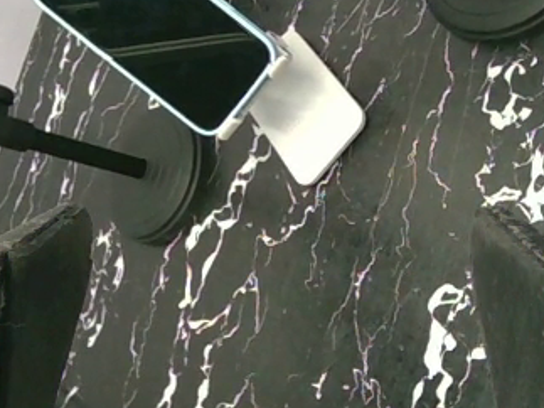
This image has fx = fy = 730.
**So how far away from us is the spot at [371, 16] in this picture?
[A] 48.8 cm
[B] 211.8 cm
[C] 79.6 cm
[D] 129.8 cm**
[A] 48.8 cm

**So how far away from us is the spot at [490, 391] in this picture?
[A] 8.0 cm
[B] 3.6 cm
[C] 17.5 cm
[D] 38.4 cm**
[D] 38.4 cm

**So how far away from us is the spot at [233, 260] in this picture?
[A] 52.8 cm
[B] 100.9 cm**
[A] 52.8 cm

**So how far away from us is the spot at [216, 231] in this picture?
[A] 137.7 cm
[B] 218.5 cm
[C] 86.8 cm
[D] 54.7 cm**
[D] 54.7 cm

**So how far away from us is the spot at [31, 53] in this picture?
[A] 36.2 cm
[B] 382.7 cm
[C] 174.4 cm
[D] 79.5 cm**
[D] 79.5 cm

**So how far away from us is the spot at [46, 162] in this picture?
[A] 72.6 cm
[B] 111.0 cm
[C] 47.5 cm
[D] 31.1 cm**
[A] 72.6 cm

